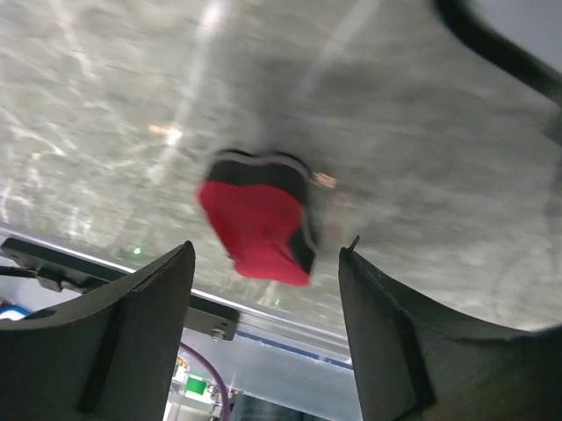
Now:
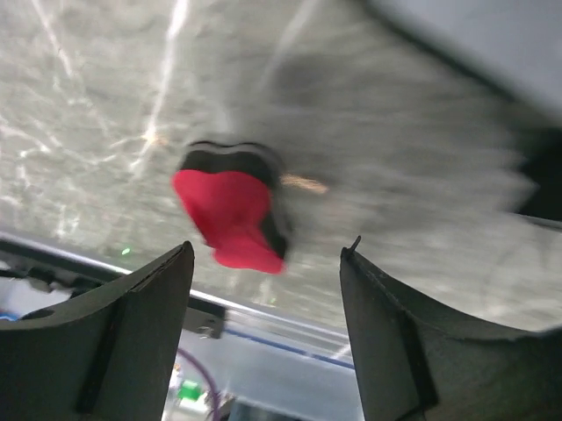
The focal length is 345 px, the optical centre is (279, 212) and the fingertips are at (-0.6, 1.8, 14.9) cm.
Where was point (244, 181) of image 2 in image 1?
[275, 195]
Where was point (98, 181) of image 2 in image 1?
[114, 185]
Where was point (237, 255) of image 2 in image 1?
[261, 267]
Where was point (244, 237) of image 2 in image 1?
[270, 250]
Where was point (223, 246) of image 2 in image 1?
[247, 257]
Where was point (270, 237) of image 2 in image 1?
[298, 251]
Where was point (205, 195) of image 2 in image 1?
[231, 207]
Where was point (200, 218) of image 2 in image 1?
[225, 231]
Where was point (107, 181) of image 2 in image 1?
[123, 185]
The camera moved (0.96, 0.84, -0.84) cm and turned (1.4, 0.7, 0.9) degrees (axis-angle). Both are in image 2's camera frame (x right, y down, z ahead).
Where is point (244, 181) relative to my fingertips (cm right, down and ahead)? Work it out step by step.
In image 1: (275, 195)
Lens distortion: small
Corrected for the turn = (275, 195) rotated by (-1.4, -0.7, -0.9) degrees = (271, 204)
Shift in x = 271 - 244 = 27 px
Pixels from centre = 271 - 279 = -8 px
Depth = (focal length · move right - pixels from centre · move ahead) / shift = (345 · 0.96 - (-8) · (-0.84)) / 27 = (331.2 - 6.72) / 27 = 324.48 / 27 = 12.0 cm
Right of the camera = (x - centre x) · depth / focal length = (244 - 279) · 12.0 / 345 = -1.2 cm
Down from the camera = (y - centre y) · depth / focal length = (181 - 212) · 12.0 / 345 = -1.1 cm
Offset = (right, down, depth) - fingertips = (-1.2, -1.1, 12.0) - (-0.6, 1.8, 14.9) = (-0.6, -2.9, -2.9) cm
Is that point where the fingertips would close? no
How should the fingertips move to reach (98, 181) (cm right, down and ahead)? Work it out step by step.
In image 1: (114, 185)
Lens distortion: small
Corrected for the turn = (114, 185) rotated by (-1.4, -0.7, -0.9) degrees = (109, 196)
Shift in y = 196 - 181 = 15 px
Pixels from centre = 196 - 212 = -16 px
Depth = (focal length · move down - pixels from centre · move ahead) / shift = (345 · 0.84 - (-16) · (-0.84)) / 15 = (289.8 - 13.44) / 15 = 276.36 / 15 = 18.4 cm
Right of the camera = (x - centre x) · depth / focal length = (98 - 279) · 18.4 / 345 = -9.7 cm
Down from the camera = (y - centre y) · depth / focal length = (181 - 212) · 18.4 / 345 = -1.7 cm
Offset = (right, down, depth) - fingertips = (-9.7, -1.7, 18.4) - (-0.6, 1.8, 14.9) = (-9.1, -3.5, 3.5) cm
Is that point where the fingertips would close? no
